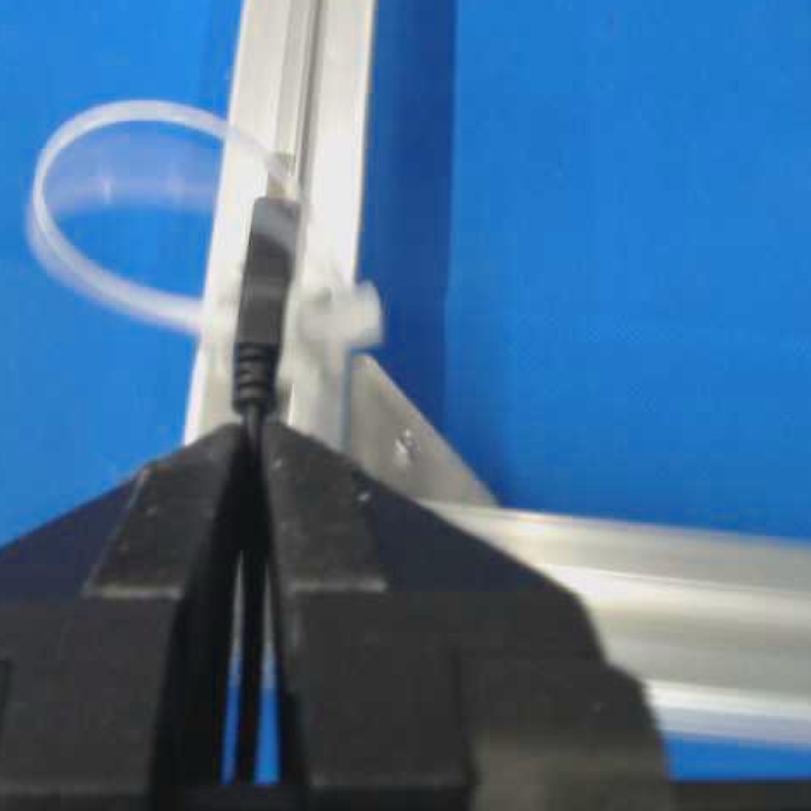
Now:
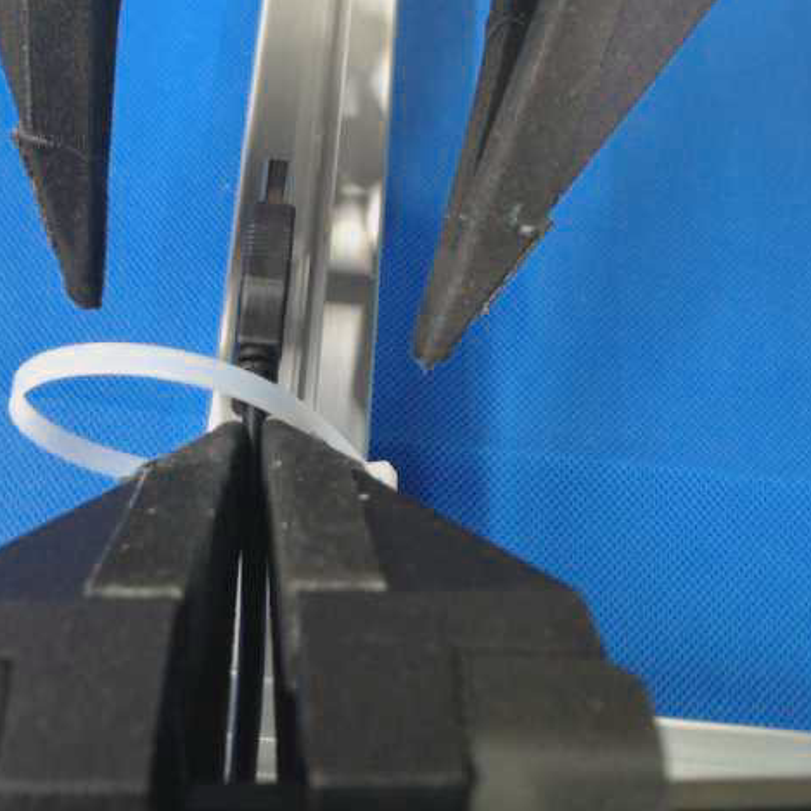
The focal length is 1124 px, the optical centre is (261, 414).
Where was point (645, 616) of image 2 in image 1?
[616, 459]
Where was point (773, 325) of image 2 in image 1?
[739, 205]
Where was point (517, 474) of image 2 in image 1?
[497, 335]
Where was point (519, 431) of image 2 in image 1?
[499, 297]
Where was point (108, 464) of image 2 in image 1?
[116, 292]
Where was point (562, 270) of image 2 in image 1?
[541, 155]
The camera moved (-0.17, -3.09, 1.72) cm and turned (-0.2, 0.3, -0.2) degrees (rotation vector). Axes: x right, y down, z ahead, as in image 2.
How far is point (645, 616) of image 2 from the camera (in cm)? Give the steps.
Match in image 1: (616, 459)
Lens distortion: small
Corrected for the turn = (616, 459) rotated by (0.2, -0.3, 0.2) degrees = (609, 456)
Parallax in y = 456 - 616 = -160 px
Pixels from centre = 456 - 414 = 42 px
Depth = (focal length × move down - pixels from centre × move ahead) / parallax = (1124 × (-3.09) - 42 × 1.72) / (-160) = (-3473.16 - 72.24) / (-160) = -3545.4 / (-160) = 22.2 cm
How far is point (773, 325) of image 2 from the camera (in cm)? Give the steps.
Match in image 1: (739, 205)
Lens distortion: small
Corrected for the turn = (739, 205) rotated by (0.2, -0.3, 0.2) degrees = (733, 203)
Parallax in y = 203 - 325 = -122 px
Pixels from centre = 203 - 414 = -211 px
Depth = (focal length × move down - pixels from centre × move ahead) / parallax = (1124 × (-3.09) - (-211) × 1.72) / (-122) = (-3473.16 - (-362.92)) / (-122) = -3110.24 / (-122) = 25.5 cm
